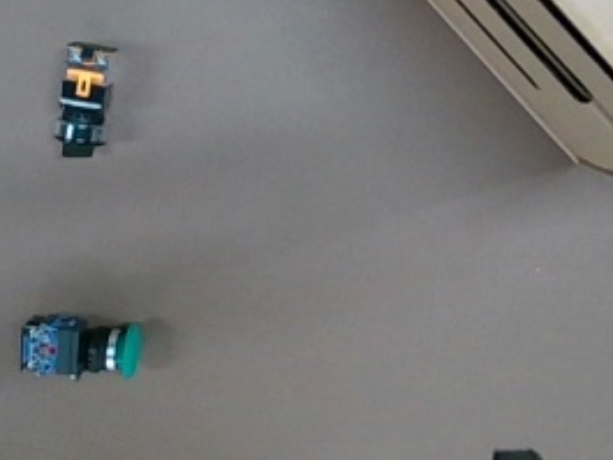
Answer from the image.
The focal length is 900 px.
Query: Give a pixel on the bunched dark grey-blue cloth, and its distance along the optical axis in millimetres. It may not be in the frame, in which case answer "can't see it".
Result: can't see it
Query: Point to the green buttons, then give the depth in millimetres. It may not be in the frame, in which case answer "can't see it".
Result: (82, 350), 621 mm
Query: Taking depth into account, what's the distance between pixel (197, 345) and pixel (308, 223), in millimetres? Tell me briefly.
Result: Just about 119 mm.
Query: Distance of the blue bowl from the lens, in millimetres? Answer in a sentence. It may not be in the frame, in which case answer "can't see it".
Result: can't see it
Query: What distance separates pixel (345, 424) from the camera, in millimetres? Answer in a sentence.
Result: Pixel (345, 424) sits about 670 mm away.
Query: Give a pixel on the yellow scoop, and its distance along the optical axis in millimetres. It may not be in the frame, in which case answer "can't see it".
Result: can't see it
